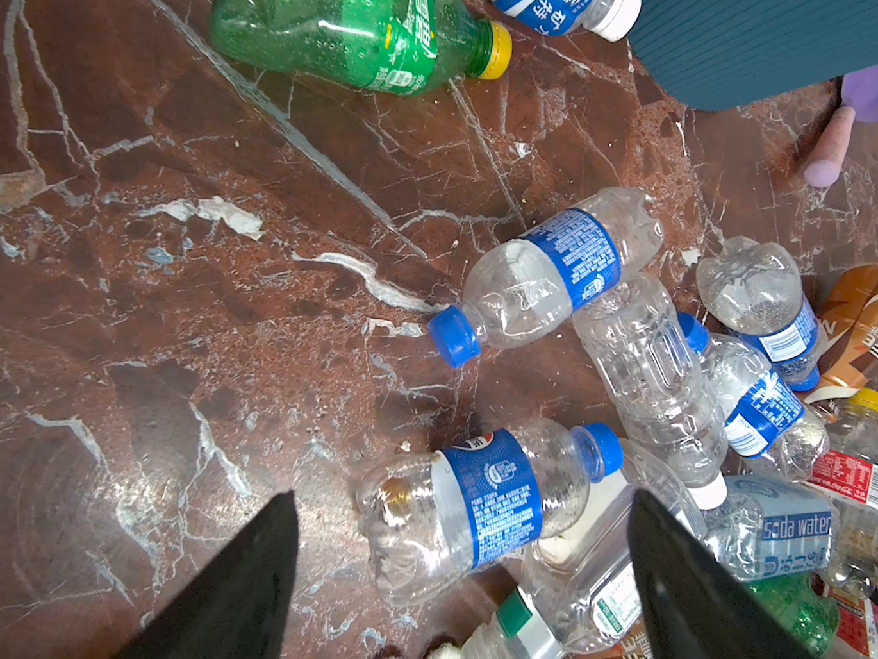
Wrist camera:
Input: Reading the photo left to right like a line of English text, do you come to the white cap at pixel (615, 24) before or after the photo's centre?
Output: after
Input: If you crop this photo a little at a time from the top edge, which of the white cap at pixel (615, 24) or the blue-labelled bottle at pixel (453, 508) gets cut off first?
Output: the white cap
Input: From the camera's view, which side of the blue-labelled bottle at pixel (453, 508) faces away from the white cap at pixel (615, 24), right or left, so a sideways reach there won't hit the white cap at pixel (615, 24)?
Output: left
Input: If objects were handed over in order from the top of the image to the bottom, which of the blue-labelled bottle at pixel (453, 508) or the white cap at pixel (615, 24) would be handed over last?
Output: the blue-labelled bottle
